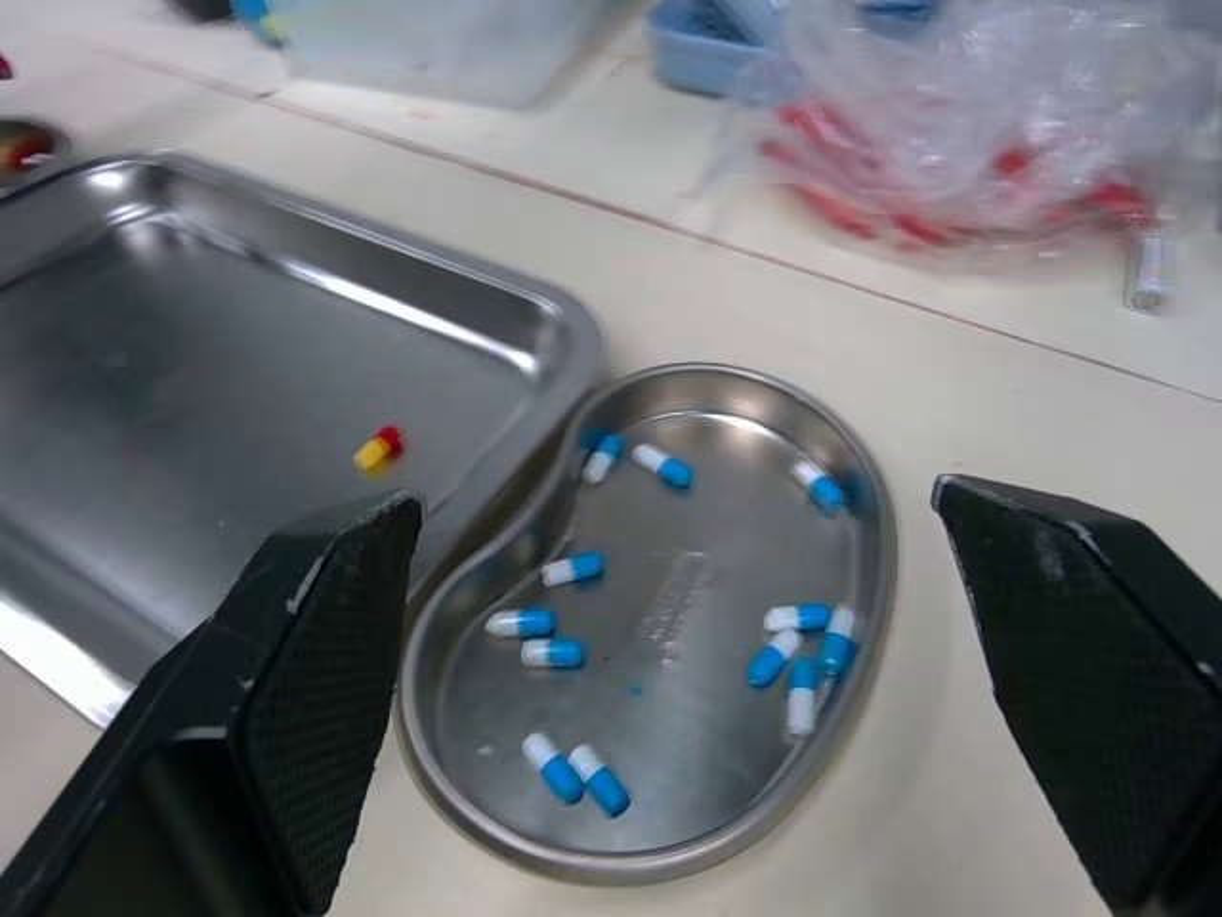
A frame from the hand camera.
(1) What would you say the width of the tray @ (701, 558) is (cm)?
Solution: 11.2 centimetres
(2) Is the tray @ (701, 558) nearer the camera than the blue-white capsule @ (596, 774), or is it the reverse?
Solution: the blue-white capsule
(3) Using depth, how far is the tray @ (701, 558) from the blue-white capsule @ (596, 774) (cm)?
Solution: 7.8 centimetres
